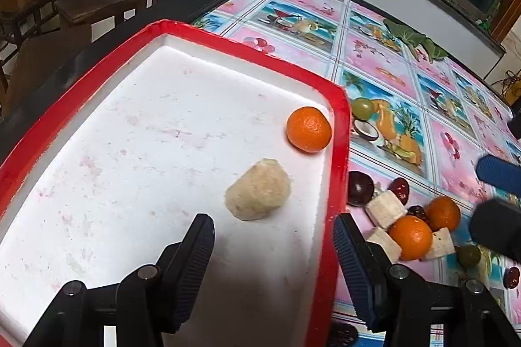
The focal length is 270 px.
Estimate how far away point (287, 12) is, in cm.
41.0
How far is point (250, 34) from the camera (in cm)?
32.5
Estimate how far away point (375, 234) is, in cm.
17.1
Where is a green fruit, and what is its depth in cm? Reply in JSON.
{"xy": [363, 107], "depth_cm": 27.4}
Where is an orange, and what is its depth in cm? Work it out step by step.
Location: (309, 132)
Opposite edges: (293, 112), (323, 148)
Apparent span = sqrt((323 - 293)^2 + (148 - 112)^2) = 47 px
Physical span: about 3.7 cm
Distance = focal length * physical span / apparent span = 270 * 3.7 / 47 = 21.3 cm
